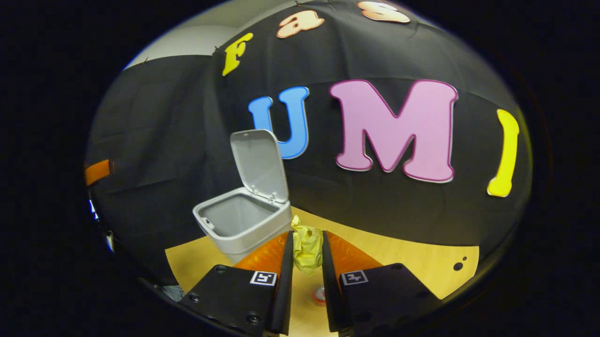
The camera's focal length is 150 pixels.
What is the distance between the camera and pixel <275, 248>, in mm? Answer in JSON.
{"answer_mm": 106}
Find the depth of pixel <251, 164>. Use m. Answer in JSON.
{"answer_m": 0.363}
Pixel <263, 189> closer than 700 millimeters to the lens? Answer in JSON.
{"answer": true}
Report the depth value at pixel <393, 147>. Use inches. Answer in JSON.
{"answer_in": 13.9}
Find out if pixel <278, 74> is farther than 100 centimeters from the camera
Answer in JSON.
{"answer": false}
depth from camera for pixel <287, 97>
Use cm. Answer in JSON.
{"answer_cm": 49.3}
